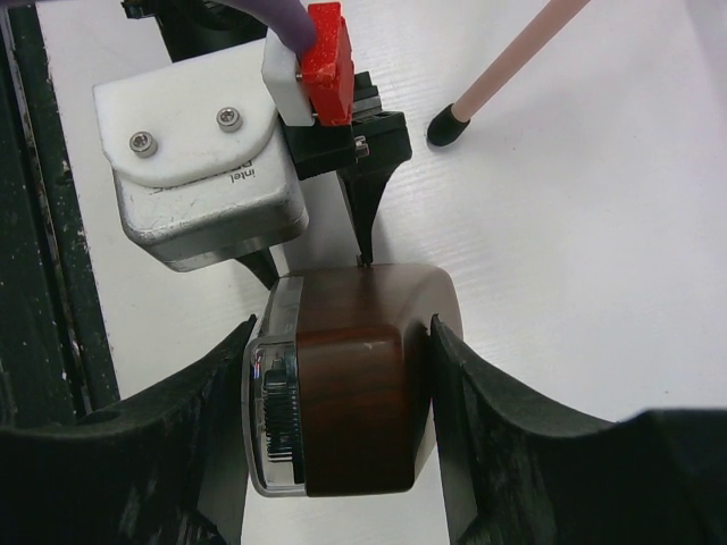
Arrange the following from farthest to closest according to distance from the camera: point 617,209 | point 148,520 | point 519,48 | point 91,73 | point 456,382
point 91,73, point 617,209, point 519,48, point 456,382, point 148,520

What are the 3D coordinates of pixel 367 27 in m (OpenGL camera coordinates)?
(0.001, 0.170, -0.304)

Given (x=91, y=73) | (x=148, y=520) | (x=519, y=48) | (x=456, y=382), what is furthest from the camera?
(x=91, y=73)

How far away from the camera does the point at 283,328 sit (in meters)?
0.127

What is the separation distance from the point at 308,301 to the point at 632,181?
25.0cm

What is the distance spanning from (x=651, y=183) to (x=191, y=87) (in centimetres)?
29.5

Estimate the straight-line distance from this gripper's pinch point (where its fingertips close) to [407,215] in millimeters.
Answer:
164

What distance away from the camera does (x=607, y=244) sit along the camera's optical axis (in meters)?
0.290

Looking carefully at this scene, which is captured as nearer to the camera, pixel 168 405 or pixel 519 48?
pixel 168 405

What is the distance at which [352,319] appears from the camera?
12.7 cm

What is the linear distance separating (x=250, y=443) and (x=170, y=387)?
3.1 cm

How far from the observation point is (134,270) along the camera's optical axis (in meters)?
0.306

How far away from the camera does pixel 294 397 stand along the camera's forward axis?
0.374ft

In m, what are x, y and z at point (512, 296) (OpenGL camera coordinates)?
(0.096, -0.014, -0.292)

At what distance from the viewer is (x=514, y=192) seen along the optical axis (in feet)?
0.966

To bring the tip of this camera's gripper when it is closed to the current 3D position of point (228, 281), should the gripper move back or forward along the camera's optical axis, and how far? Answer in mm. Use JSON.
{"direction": "forward", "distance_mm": 154}

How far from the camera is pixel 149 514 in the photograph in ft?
0.217

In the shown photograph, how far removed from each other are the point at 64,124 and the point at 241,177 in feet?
0.969

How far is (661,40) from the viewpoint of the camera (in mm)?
293

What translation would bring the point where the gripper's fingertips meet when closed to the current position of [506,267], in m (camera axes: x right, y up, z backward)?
(0.098, 0.025, -0.144)

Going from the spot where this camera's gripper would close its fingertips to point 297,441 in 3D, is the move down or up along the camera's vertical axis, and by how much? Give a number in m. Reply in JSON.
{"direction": "down", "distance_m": 0.023}

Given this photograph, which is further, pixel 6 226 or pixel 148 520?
pixel 6 226

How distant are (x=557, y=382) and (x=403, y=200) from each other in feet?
0.510

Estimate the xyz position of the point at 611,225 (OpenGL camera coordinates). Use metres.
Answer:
(0.161, 0.033, -0.290)

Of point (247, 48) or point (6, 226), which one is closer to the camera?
point (247, 48)

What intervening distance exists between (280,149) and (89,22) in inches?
12.51

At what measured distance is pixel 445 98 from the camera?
0.982 feet
